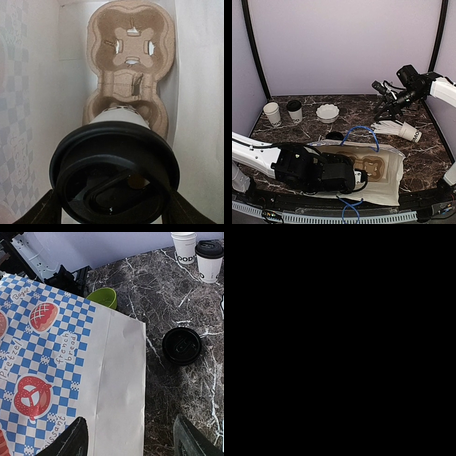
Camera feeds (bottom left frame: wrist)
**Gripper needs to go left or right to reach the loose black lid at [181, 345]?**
Right

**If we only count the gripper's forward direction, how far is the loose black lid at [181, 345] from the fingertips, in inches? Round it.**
About 10 in

